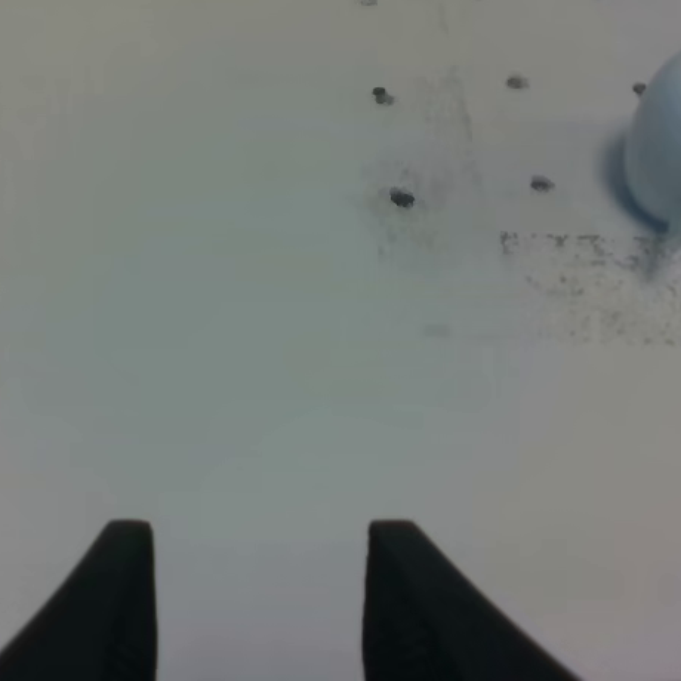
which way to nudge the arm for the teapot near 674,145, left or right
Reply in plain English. In this image, the teapot near 674,145 sits on the gripper's right.
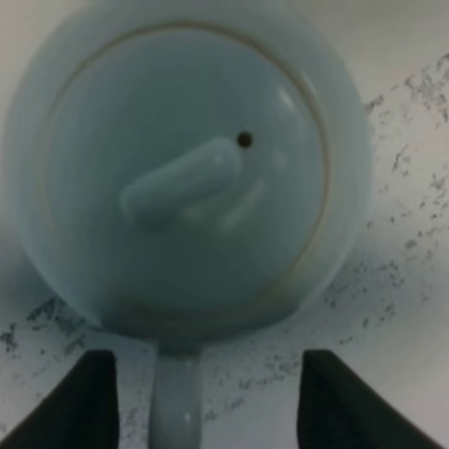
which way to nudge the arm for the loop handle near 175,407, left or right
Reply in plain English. In this image, the loop handle near 175,407 sits on the gripper's left.
